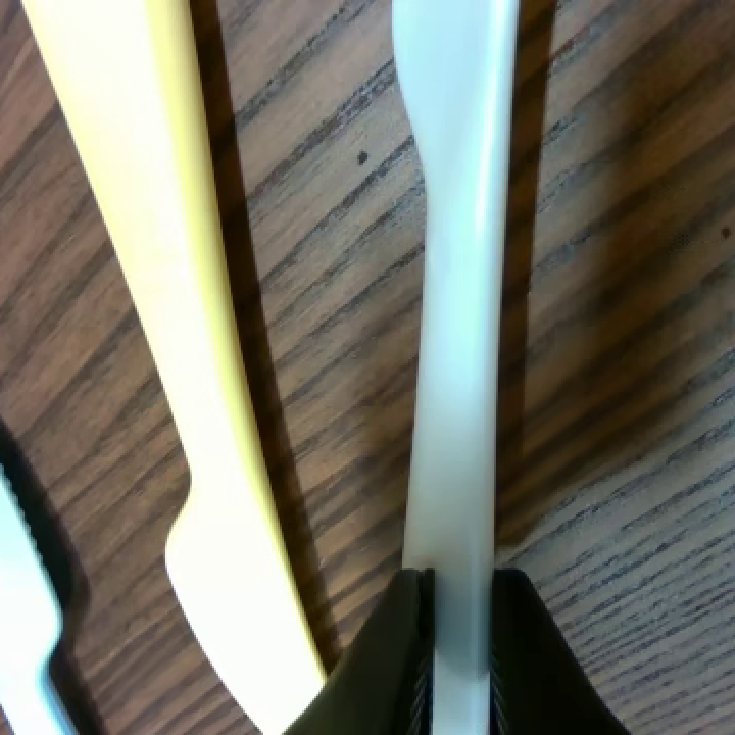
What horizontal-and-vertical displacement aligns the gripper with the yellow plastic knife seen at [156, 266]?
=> Just 40 mm left and 46 mm up.
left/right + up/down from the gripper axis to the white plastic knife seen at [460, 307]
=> To center the white plastic knife seen at [460, 307] on the tool axis, the gripper moves 1 mm right and 41 mm up.
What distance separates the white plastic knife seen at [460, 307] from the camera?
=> It's about 88 mm away.
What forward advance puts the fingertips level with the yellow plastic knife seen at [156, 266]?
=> 14 mm or so.
